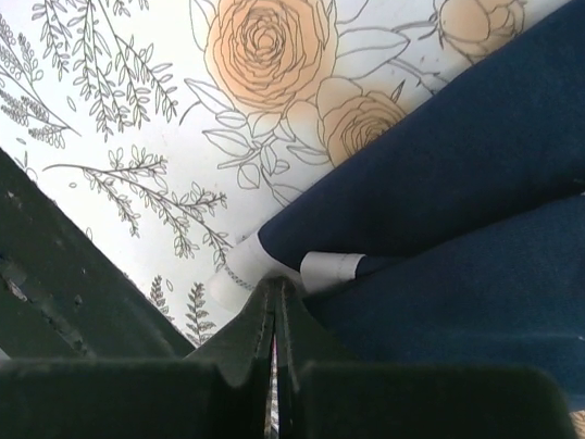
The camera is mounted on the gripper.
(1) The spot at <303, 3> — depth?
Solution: 11.9 centimeters, roughly.
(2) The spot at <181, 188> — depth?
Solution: 15.5 centimeters, roughly.
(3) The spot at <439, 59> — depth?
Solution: 11.2 centimeters, roughly.
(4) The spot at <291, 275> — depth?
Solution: 14.6 centimeters, roughly.
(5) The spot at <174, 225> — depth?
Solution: 16.2 centimeters, roughly.
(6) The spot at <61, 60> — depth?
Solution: 15.5 centimeters, roughly.
